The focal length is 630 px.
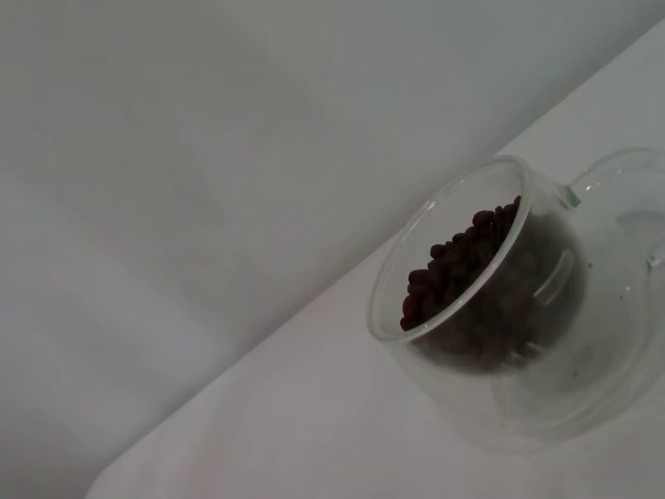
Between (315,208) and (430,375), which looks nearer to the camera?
(430,375)

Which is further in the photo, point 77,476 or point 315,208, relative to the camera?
point 77,476

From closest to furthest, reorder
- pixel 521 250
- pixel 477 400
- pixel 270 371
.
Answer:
pixel 521 250, pixel 477 400, pixel 270 371

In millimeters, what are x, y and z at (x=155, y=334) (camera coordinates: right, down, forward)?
(-195, 88, 669)

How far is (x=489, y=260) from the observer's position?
249 mm

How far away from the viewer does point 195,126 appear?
50.3cm

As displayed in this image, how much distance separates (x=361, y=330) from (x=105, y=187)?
0.860 ft

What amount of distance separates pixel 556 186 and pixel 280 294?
1.045ft

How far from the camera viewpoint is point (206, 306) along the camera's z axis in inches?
25.00

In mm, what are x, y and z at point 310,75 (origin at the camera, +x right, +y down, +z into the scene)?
(-22, -130, 466)

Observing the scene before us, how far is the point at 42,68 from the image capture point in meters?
0.483

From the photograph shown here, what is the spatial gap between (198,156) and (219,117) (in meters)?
0.042

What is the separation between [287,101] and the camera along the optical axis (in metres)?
0.481

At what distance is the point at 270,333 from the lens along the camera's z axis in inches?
25.72

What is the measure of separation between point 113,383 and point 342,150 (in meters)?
0.417

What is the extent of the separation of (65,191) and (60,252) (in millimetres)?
75

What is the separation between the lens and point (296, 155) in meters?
0.511

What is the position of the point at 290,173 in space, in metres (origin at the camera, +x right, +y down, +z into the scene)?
(-0.041, -0.065, 0.522)

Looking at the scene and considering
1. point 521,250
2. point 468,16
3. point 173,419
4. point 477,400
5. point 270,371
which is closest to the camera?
point 521,250

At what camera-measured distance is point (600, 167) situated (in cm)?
34.3

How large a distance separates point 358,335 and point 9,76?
0.335m

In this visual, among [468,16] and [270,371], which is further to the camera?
[270,371]

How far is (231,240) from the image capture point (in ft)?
1.890
